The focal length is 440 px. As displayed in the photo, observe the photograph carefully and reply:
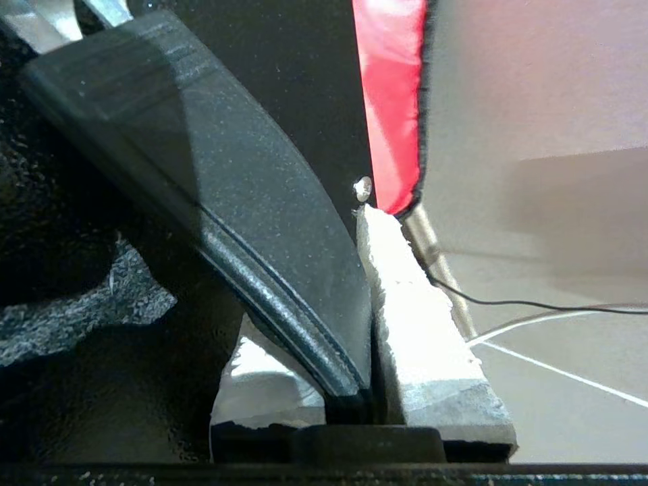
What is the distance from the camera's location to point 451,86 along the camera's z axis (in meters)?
0.341

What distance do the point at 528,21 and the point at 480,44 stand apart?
34 millimetres

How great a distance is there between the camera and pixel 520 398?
2.066 feet

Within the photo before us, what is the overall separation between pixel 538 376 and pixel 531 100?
0.453 metres

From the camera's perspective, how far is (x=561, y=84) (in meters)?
0.294

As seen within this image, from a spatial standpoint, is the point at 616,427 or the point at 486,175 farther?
the point at 616,427

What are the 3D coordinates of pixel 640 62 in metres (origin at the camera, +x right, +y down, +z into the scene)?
(0.181, -0.104, 0.260)

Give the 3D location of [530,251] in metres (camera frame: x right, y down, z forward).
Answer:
(0.201, 0.008, 0.437)

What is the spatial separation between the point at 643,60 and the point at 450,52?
115 millimetres

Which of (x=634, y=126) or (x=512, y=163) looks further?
(x=512, y=163)

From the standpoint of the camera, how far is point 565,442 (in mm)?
569

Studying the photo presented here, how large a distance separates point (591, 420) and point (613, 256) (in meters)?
0.295

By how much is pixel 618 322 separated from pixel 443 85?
307mm

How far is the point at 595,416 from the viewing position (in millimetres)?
566

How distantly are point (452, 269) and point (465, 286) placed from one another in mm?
32

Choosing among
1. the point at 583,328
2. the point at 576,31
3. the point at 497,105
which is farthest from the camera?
the point at 583,328

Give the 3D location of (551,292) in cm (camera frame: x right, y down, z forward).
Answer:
(23.7, 5.2, 46.9)

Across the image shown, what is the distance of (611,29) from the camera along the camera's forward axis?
0.838ft

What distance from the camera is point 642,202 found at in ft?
1.081

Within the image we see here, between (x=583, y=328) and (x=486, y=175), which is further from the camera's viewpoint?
(x=583, y=328)

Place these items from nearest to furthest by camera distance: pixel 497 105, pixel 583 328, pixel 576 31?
pixel 576 31 < pixel 497 105 < pixel 583 328

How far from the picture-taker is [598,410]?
0.568 meters

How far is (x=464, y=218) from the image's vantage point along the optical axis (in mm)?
453
